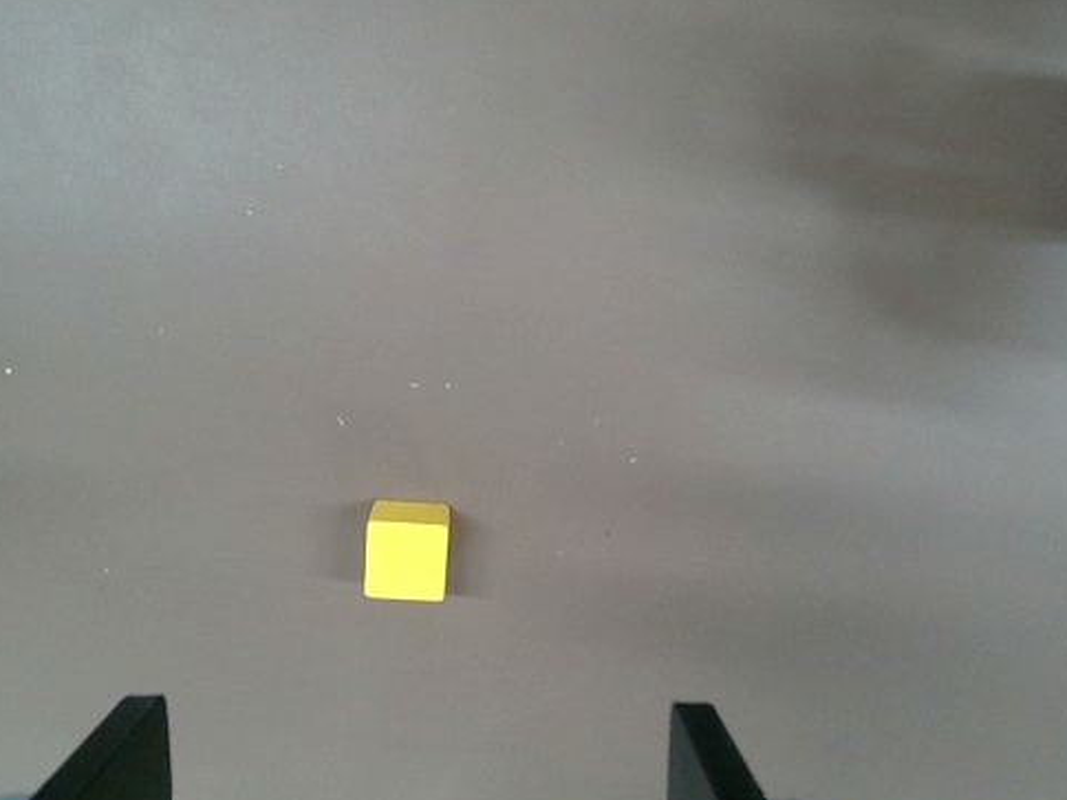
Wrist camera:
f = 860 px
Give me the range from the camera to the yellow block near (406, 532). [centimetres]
Roughly 53 centimetres.
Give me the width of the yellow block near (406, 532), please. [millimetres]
My estimate is 50 millimetres.
